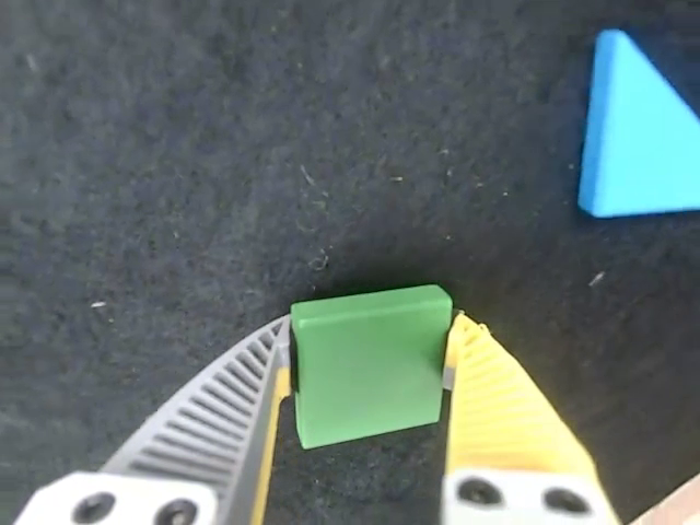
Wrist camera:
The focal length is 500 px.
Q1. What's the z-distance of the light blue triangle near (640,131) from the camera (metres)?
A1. 0.094

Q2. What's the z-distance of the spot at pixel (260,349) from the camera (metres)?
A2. 0.108

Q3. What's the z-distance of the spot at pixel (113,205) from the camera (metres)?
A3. 0.106

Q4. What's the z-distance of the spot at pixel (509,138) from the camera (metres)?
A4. 0.101

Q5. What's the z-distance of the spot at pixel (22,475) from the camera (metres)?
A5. 0.142

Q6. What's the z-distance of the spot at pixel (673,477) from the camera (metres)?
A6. 0.141

